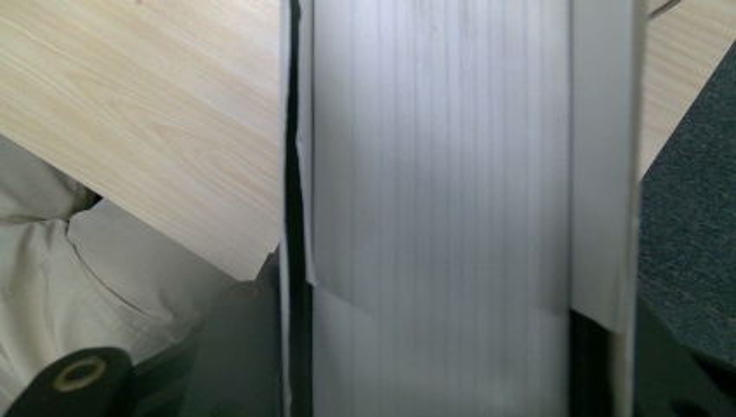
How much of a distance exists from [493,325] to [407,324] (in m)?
0.02

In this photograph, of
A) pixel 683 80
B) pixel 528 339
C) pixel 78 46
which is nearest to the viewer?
pixel 528 339

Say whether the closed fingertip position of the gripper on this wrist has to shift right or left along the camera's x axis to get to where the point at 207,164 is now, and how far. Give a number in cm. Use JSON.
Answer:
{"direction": "left", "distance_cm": 13.5}

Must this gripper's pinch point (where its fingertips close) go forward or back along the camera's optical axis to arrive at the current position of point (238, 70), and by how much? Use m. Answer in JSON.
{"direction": "forward", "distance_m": 0.177}

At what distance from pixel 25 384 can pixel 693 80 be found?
62.6cm

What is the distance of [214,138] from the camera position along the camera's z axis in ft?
0.97

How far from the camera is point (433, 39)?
0.224 feet

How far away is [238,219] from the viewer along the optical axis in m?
0.30

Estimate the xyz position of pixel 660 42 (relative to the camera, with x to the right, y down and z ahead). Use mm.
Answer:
(202, -114, 258)

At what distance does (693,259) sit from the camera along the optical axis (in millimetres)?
888

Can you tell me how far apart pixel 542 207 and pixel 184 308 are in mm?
417

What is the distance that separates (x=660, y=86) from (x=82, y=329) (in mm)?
547

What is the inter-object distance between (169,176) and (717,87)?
1.14m

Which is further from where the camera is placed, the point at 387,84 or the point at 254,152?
the point at 254,152

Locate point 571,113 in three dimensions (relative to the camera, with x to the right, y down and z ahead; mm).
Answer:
(37, -17, 67)

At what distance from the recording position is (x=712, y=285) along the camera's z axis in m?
0.89

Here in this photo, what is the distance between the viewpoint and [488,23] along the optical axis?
6.8 centimetres

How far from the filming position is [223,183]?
11.66 inches

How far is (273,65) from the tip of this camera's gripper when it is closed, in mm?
224

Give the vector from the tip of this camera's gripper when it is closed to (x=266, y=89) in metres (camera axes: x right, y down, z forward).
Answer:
(-0.086, -0.097, 0.176)

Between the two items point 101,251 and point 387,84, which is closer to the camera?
point 387,84

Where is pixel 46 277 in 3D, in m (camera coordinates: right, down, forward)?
(-0.340, 0.073, 0.396)

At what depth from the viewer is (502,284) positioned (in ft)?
0.23

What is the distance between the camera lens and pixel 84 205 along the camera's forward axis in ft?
1.55

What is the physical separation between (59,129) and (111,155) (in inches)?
1.96

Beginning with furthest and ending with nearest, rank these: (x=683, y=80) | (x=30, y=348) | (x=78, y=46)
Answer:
1. (x=30, y=348)
2. (x=78, y=46)
3. (x=683, y=80)
